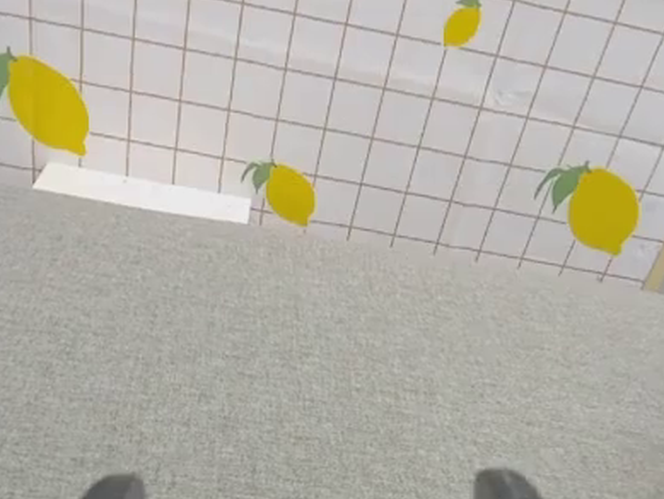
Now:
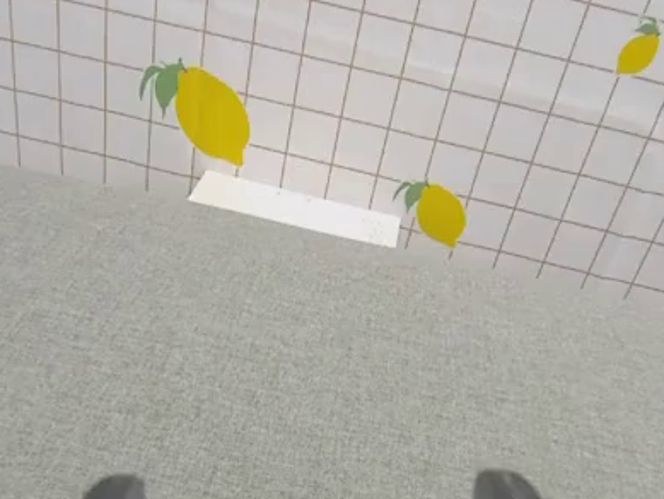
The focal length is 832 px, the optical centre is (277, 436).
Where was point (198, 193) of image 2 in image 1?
[41, 184]
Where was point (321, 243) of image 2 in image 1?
[134, 216]
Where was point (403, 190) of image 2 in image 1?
[250, 171]
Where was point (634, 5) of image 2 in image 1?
out of view
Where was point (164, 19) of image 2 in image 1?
out of view
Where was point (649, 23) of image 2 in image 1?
out of view
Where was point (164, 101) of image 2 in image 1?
out of view
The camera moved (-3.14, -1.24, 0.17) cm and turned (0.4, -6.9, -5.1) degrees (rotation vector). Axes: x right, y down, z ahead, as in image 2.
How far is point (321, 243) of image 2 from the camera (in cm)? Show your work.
In image 1: (134, 216)
Lens distortion: small
With the camera's turn undone = (134, 216) rotated by (-0.4, 6.9, 5.1) degrees = (255, 218)
Parallax in x = 255 - 321 = -66 px
Pixels from centre = 255 - 277 = -22 px
Depth = (focal length * move right - pixels from centre * move ahead) / parallax = (832 * (-3.14) - (-22) * 0.17) / (-66) = (-2612.48 - (-3.74)) / (-66) = -2608.74 / (-66) = 39.5 cm
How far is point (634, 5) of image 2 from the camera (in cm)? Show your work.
In image 1: out of view, so can't triangulate
Depth ~ 72.1 cm
